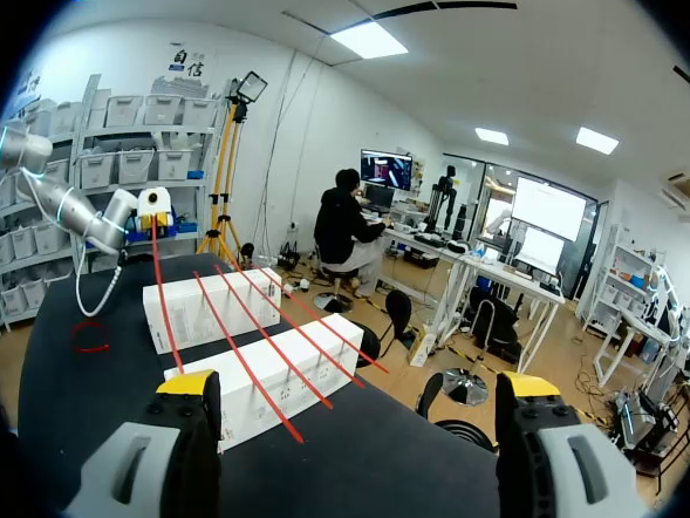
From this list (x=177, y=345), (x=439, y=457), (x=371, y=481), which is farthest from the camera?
(x=177, y=345)

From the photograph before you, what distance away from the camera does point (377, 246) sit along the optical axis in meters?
2.14

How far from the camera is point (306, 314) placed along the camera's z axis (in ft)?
6.51

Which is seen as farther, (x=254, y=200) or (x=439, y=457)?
(x=254, y=200)

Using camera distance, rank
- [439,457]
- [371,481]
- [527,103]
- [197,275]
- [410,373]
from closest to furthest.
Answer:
[371,481], [439,457], [197,275], [410,373], [527,103]

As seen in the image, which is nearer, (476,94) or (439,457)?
(439,457)

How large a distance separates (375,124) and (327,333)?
3.96 metres

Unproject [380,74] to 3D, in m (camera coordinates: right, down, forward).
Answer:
(0.425, -2.469, 2.595)

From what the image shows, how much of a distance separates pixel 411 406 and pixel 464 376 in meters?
0.50

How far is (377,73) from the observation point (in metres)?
2.56

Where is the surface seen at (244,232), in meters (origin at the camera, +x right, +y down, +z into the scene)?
(-1.134, -0.302, 2.609)

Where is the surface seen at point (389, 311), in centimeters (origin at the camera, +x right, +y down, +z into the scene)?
(20.9, 24.5, 113.3)

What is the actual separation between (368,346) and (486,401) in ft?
3.25

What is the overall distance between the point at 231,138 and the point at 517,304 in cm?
304.5

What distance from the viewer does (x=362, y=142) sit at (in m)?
3.50

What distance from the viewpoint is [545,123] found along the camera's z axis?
211.6 cm

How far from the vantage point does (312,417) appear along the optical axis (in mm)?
303

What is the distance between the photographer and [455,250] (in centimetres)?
167.0

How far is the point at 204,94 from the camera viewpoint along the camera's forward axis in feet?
5.52

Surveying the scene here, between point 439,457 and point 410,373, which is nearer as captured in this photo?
point 439,457

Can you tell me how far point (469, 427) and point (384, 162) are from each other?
236.3 cm

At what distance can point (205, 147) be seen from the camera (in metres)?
1.82

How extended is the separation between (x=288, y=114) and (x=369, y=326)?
95.83 inches
